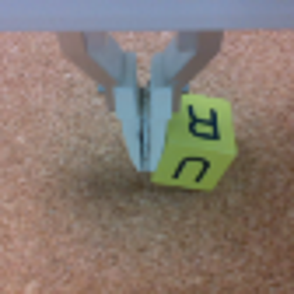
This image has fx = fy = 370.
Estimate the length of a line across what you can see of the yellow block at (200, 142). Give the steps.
Real span: about 4.6 cm
Edges: (186, 186), (215, 100)
Span in the image = sqrt((215 - 186)^2 + (186 - 100)^2) = 91 px
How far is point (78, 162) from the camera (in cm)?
22.3
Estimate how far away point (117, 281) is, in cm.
17.8
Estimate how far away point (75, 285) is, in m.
0.180
